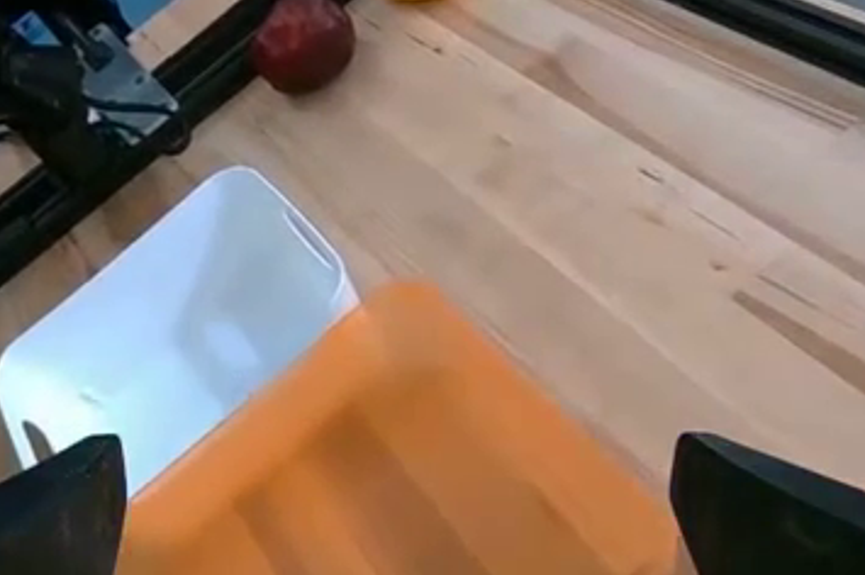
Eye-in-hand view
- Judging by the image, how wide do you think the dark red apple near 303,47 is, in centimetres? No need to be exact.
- 6cm.
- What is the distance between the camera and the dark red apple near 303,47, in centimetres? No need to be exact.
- 56cm.
